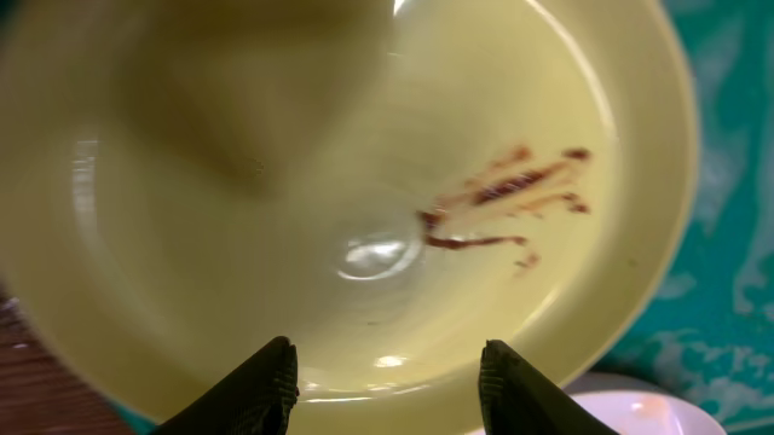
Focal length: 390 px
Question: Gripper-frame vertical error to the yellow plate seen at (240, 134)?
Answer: Up by 4.5 centimeters

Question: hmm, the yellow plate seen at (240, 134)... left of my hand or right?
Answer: Left

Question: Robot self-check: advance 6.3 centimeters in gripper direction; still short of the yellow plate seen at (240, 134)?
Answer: No

